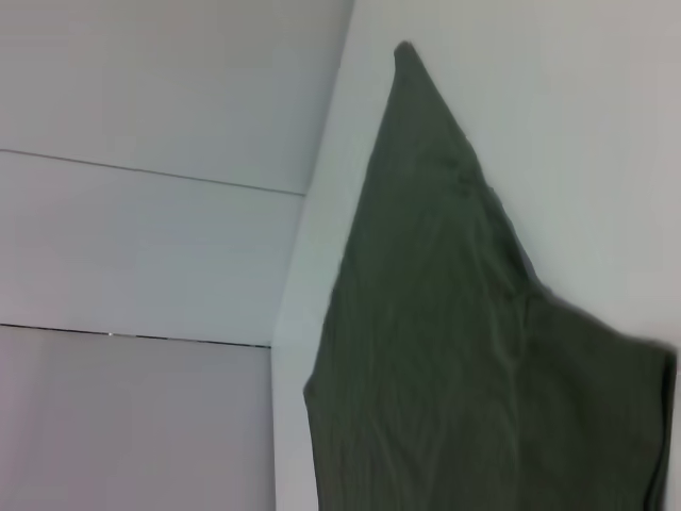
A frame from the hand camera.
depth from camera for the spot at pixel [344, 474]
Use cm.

Estimated at 68.4 cm.

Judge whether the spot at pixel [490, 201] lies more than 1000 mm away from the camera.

No.

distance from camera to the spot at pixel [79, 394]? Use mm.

About 1191 mm from the camera.

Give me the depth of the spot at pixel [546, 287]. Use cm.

34.2 cm.

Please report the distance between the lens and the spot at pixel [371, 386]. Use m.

About 0.621 m from the camera.

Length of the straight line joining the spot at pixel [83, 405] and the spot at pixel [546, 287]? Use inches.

It comes to 41.3 in.

